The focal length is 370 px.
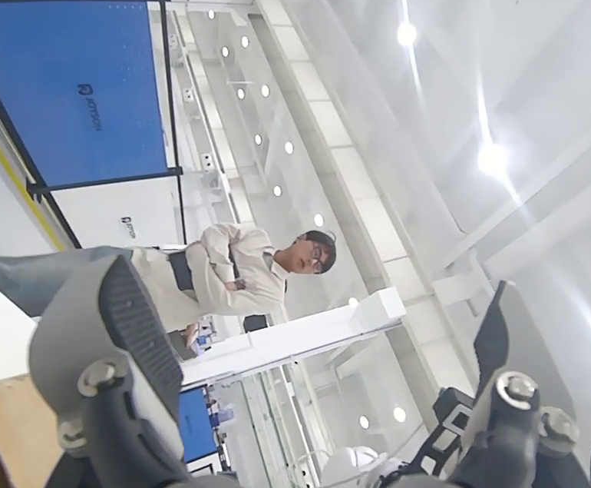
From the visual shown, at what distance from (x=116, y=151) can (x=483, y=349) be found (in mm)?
3152

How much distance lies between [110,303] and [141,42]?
2612mm

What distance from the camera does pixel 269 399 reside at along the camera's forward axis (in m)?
6.964

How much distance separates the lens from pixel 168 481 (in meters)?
0.064

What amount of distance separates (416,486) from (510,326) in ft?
0.185

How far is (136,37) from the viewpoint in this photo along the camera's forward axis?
2.204 metres

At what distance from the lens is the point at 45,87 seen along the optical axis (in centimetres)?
228.1

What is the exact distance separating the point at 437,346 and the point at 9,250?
507.3 centimetres

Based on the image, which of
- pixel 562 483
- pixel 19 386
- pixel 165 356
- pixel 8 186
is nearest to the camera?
pixel 562 483

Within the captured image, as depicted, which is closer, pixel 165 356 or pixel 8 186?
pixel 165 356

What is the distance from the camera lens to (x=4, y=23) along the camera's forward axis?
193.4 centimetres

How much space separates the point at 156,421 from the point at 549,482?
0.085m

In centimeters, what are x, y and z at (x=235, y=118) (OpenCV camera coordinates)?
(-123.6, -258.6, 778.4)

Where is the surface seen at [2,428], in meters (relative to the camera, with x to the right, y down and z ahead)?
(-0.161, 0.100, 0.195)

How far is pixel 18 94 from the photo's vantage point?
7.422 ft

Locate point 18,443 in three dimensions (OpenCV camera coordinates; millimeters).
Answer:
(-158, 113, 201)

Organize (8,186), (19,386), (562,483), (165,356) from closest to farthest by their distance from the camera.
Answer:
(562,483) → (165,356) → (19,386) → (8,186)

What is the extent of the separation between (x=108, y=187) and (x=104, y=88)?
0.930m

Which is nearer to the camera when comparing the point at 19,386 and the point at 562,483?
the point at 562,483

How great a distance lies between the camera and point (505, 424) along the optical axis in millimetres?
69

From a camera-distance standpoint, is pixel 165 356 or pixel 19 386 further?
pixel 19 386

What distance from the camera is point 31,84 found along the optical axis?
224.2cm

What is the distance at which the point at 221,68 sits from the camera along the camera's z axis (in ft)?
25.824
